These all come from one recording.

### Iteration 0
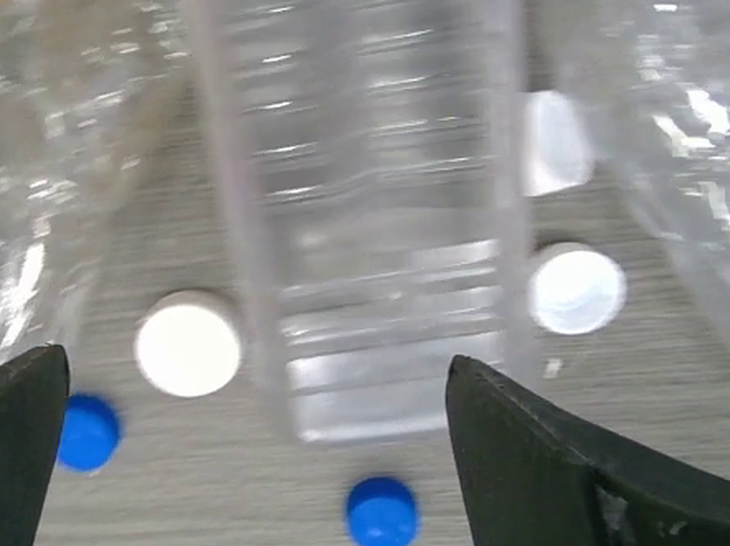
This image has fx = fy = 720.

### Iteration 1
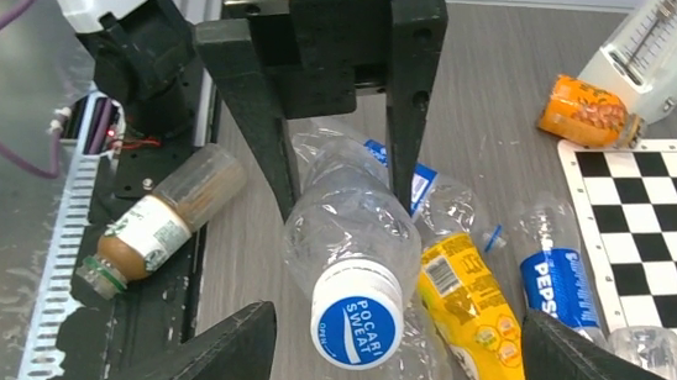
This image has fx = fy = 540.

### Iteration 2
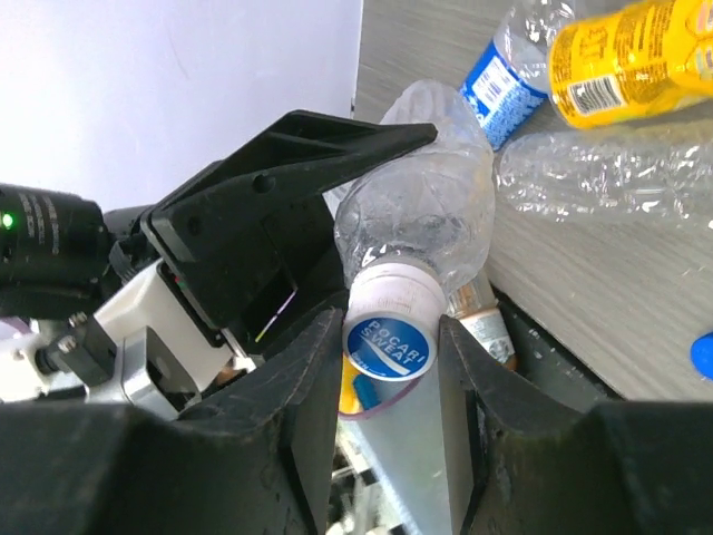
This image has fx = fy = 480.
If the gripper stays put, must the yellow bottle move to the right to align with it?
No
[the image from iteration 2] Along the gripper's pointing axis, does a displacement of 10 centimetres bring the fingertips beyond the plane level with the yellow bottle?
No
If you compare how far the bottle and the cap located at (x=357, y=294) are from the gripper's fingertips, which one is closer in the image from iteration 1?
The cap
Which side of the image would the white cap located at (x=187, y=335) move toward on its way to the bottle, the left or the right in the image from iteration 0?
Left
